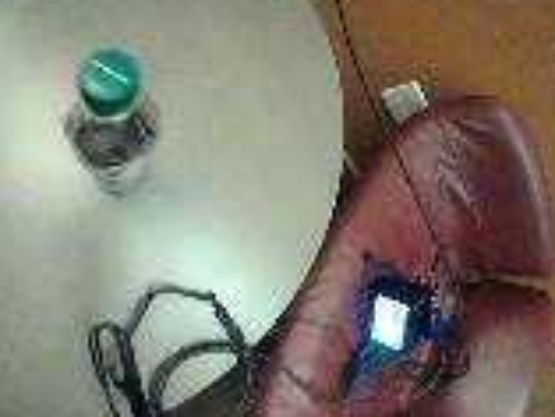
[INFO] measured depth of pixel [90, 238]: 10 in
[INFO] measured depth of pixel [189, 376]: 11 in
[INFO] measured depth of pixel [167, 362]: 11 in
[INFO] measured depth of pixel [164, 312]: 11 in
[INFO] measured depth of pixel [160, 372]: 10 in
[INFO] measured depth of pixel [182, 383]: 11 in
